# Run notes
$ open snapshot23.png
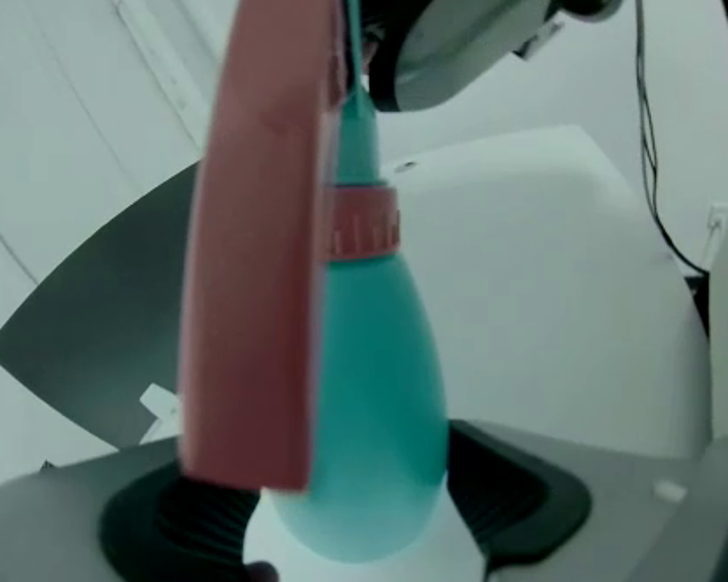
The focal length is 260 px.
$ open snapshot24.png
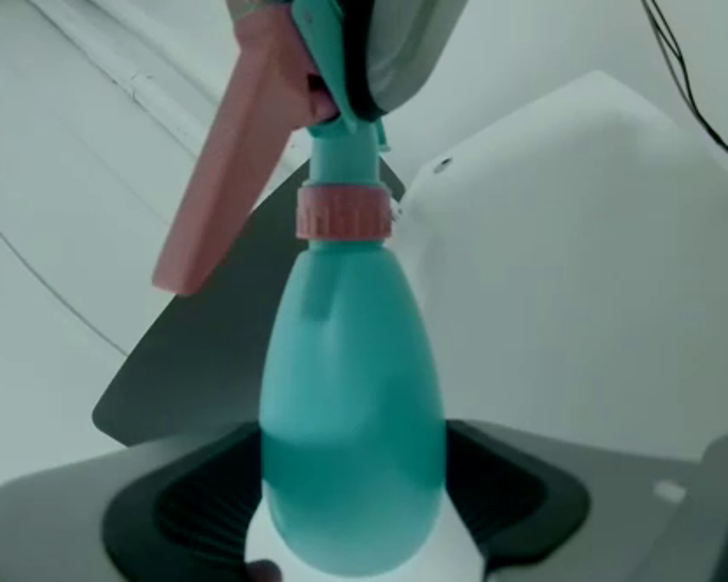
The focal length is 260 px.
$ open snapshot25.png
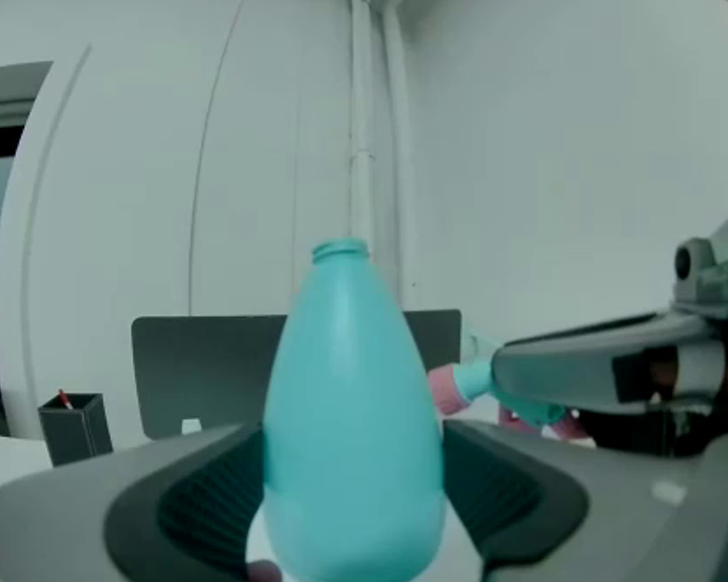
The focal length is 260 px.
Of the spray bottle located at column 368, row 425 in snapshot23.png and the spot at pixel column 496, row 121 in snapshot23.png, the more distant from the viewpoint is the spot at pixel column 496, row 121 in snapshot23.png.
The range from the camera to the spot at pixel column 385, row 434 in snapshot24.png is 2.5 inches.
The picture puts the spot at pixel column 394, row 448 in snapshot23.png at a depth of 2.5 inches.
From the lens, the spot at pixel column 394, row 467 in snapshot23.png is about 2.5 inches away.
